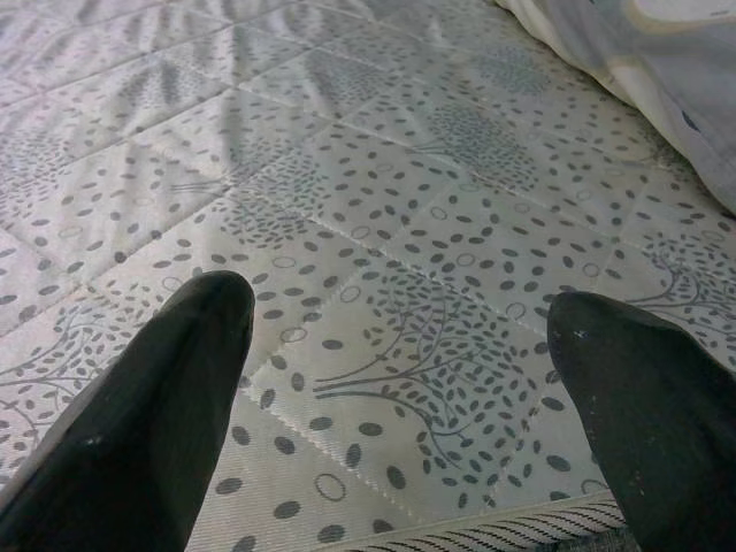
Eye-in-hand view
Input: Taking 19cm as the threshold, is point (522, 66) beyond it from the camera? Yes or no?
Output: Yes.
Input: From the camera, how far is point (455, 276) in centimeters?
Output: It's roughly 23.7cm from the lens.
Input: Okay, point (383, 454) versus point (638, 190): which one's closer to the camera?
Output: Point (383, 454) is nearer.
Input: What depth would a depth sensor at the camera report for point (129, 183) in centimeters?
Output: 28.2cm.
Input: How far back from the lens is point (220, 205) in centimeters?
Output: Roughly 27.0cm.
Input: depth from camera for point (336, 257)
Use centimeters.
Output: 24.3cm from the camera.
